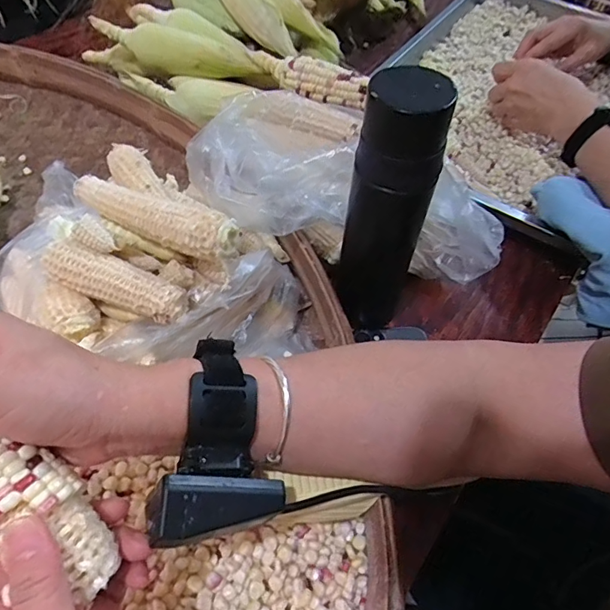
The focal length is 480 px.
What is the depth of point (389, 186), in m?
0.378
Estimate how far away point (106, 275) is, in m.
0.351
